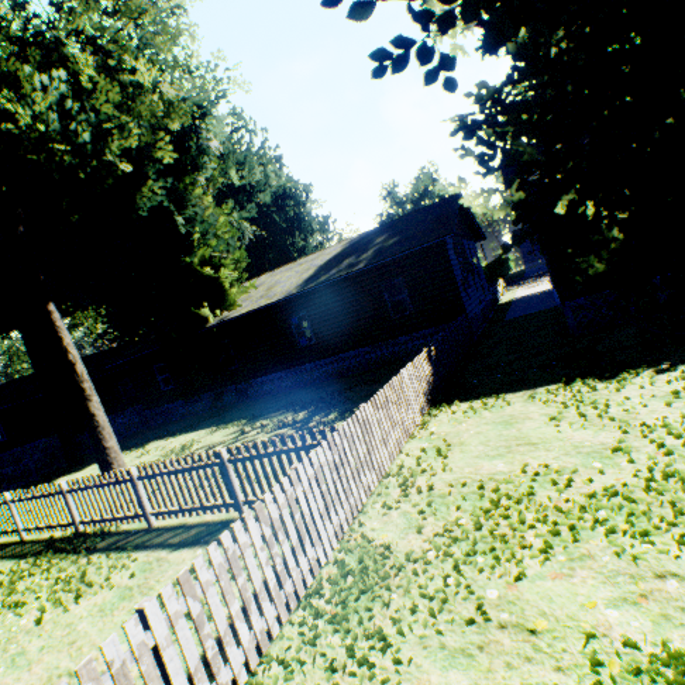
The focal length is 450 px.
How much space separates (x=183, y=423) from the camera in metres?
23.8

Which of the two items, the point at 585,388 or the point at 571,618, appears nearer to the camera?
the point at 571,618

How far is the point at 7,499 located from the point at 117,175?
11685mm

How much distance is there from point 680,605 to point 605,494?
1.80 meters

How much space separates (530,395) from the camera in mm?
9744

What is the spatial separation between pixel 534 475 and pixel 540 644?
9.70 ft

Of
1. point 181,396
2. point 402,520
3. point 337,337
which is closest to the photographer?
point 402,520

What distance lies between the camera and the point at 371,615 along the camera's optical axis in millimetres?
4375

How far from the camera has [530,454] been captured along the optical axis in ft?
23.0

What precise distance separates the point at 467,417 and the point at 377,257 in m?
11.0

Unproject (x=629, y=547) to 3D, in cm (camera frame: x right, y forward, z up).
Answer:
(267, 438, -193)

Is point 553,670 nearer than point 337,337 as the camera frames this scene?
Yes

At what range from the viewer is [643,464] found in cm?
578

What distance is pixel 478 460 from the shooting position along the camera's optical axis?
7.38 meters

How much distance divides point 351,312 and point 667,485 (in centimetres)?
1649

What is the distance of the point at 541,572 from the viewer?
4366 mm

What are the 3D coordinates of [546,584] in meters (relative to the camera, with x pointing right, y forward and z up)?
(1.85, 4.20, -2.22)

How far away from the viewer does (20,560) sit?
375 inches

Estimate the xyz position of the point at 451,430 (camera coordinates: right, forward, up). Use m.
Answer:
(2.16, 9.20, -1.79)

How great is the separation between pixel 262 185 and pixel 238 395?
60.5 ft

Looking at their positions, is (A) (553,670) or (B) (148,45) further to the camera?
(B) (148,45)

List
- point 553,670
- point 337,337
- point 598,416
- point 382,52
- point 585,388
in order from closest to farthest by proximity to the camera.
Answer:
1. point 382,52
2. point 553,670
3. point 598,416
4. point 585,388
5. point 337,337

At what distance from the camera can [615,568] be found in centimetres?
416
